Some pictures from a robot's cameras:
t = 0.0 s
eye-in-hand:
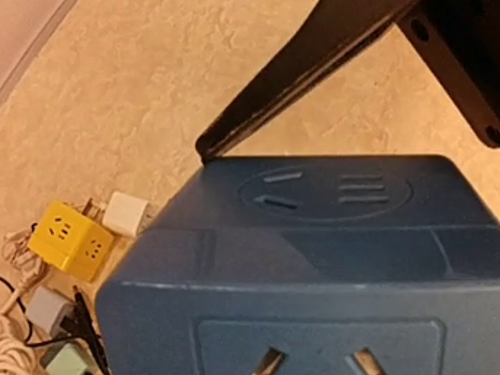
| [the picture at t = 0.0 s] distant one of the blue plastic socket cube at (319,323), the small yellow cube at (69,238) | The small yellow cube |
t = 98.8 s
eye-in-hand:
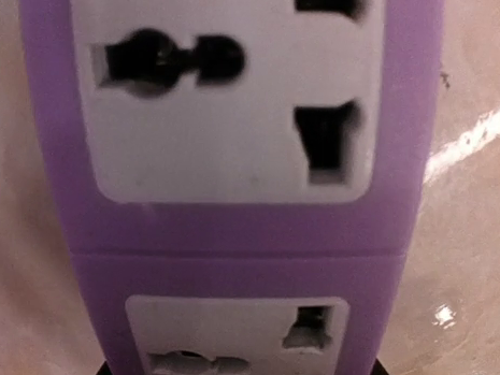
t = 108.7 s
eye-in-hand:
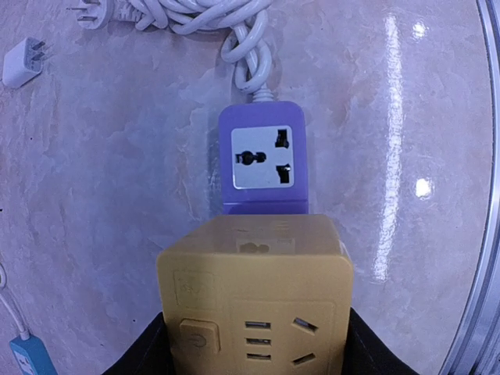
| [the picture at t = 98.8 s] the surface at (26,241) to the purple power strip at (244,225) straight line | 71 mm |
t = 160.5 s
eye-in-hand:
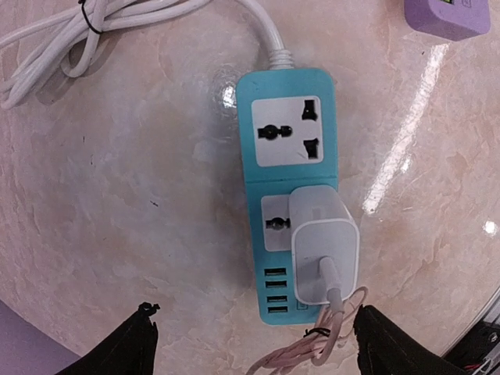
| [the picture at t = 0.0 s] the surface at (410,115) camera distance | 540 mm |
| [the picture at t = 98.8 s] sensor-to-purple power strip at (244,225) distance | 50 mm |
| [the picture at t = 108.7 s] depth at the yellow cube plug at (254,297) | 74 mm |
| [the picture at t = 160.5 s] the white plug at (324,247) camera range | 105 mm |
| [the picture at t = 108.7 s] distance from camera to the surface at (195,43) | 182 mm |
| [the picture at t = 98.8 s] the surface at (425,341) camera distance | 104 mm |
